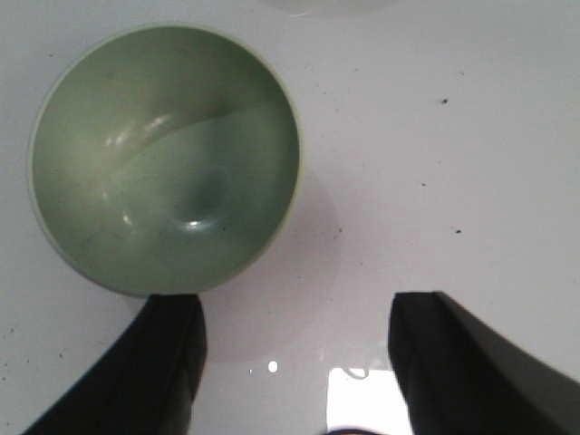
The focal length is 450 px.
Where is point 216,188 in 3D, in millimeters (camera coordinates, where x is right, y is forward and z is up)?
(-44, 279, 12)

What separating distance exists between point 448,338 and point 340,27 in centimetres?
24.9

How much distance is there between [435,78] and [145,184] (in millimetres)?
196

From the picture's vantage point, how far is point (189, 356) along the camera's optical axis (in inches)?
3.84

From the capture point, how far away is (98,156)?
0.879 ft

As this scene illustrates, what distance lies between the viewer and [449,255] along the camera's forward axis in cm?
27.0

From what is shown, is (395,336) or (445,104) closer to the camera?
(395,336)

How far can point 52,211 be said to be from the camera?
22.5 centimetres

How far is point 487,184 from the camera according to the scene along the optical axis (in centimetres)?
27.7

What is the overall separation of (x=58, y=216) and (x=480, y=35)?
0.906ft

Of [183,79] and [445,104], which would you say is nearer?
[183,79]

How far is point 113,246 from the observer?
9.83 inches

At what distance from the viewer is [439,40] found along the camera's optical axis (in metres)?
0.293

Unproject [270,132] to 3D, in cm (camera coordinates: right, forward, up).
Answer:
(-0.9, 25.5, 4.2)

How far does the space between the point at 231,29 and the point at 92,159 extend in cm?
12.2

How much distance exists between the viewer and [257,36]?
0.965 feet

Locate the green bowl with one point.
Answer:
[165,157]

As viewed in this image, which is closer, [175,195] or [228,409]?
[228,409]
